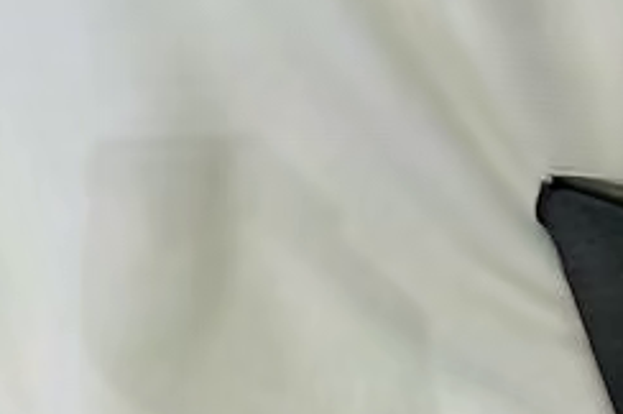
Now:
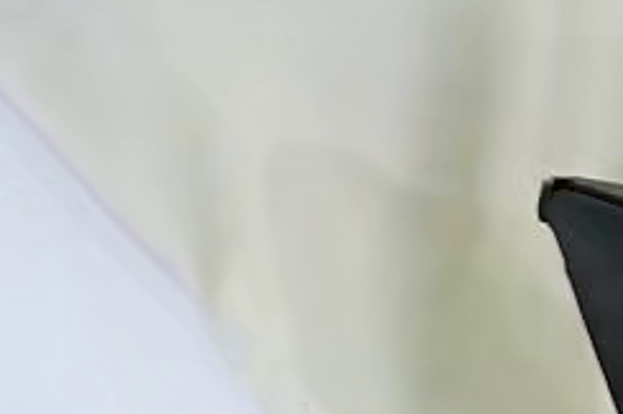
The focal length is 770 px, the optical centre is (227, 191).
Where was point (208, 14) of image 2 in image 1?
out of view
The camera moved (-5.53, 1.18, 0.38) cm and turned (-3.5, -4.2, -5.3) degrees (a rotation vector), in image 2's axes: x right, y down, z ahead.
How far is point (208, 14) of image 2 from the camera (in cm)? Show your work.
Match in image 1: out of view, so can't triangulate
Depth by eye ≈ 18.5 cm
